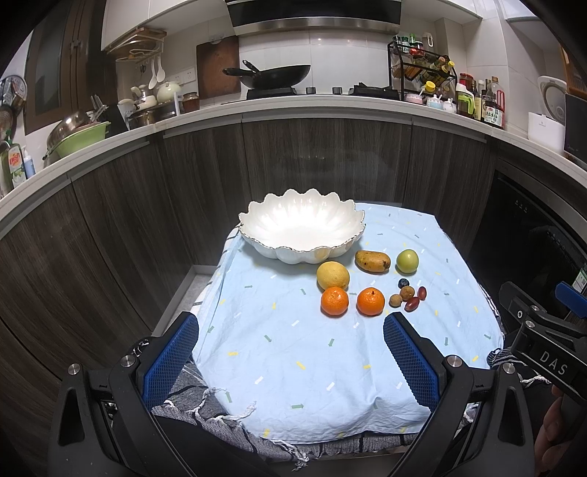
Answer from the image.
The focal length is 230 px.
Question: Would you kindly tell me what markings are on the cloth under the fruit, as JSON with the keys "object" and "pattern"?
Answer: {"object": "cloth", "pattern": "small scattered dashes"}

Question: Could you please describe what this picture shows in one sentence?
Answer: A pair of black gripper arms with blue pads faces a cloth-covered table holding a white bowl and assorted fruit, with a curved kitchen counter behind it.

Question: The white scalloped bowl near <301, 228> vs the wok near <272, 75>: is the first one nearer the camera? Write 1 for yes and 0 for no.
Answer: 1

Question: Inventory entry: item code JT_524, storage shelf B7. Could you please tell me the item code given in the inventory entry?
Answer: The item code is JT_524.

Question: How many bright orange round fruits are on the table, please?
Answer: Two orange fruits

